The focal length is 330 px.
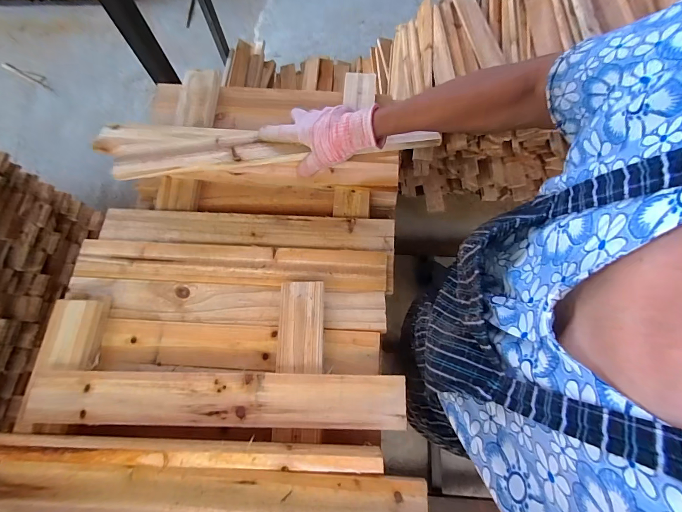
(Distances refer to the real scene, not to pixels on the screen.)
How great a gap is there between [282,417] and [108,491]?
0.20 meters

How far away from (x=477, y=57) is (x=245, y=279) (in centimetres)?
97.9

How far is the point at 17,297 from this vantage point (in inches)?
36.50

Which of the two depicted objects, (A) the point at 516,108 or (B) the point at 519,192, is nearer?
(A) the point at 516,108

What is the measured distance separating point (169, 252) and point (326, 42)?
5.856 feet

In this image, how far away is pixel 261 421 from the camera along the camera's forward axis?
0.40 meters

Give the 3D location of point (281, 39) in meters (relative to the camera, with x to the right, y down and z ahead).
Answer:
(-0.336, -1.213, 1.830)

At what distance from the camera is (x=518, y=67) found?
37.4 centimetres

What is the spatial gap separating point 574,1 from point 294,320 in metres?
1.08

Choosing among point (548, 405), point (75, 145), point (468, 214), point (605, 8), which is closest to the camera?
point (548, 405)

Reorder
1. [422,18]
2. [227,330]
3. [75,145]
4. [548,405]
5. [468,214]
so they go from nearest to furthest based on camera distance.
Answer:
[548,405], [227,330], [422,18], [468,214], [75,145]

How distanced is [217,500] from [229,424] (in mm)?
75

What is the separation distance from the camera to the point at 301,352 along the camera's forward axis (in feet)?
1.45

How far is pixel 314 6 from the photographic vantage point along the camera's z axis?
176.3 centimetres

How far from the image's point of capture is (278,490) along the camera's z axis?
1.194 ft

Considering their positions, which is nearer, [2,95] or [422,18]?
[422,18]

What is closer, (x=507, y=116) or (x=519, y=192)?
(x=507, y=116)

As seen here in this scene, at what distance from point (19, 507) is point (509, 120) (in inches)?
28.29

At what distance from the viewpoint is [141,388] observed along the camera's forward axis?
418 mm

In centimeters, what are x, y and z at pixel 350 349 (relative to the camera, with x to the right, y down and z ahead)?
(1.4, 13.4, 46.9)

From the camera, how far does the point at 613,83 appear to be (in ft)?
0.85

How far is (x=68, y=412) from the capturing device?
0.41m

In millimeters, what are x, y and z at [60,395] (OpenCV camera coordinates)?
(-358, 179, 416)
